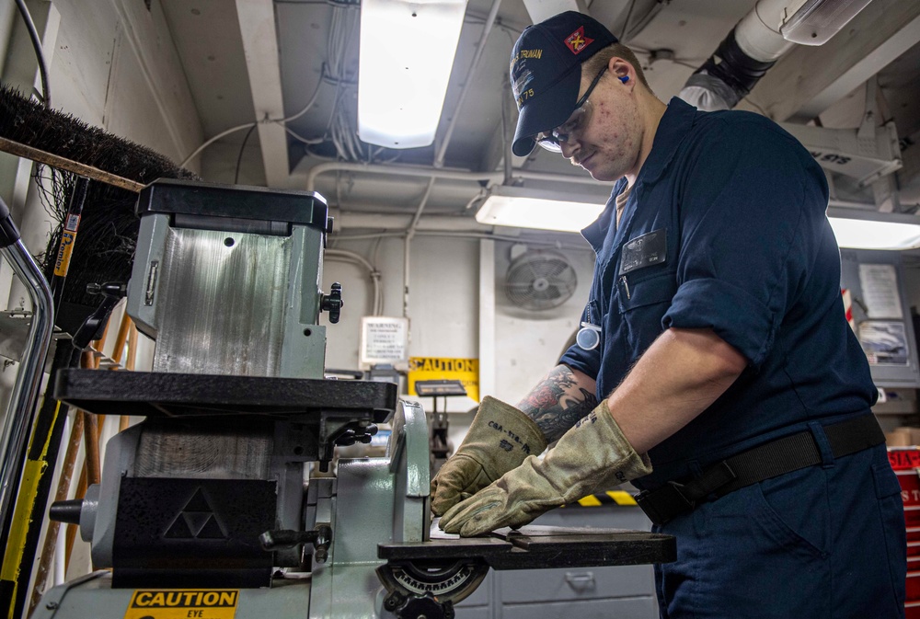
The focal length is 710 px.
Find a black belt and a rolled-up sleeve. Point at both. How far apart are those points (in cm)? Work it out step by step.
Black belt: pixel (759, 467), depth ≈ 91.6 cm
Rolled-up sleeve: pixel (744, 236), depth ≈ 88.7 cm
Difference across the image ≈ 29.6 cm
Depth difference = 91.6 - 88.7 = 2.9 cm
Distance = sqrt(difference across the image^2 + depth difference^2) = sqrt(29.6^2 + 2.9^2) = 29.7 cm
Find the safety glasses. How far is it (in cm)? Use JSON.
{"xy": [572, 121], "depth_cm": 118.8}
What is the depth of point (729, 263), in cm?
87.6
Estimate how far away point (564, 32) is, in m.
1.216
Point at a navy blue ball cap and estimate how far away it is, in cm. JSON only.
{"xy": [551, 72], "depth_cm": 117.9}
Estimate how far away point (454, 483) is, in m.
1.114
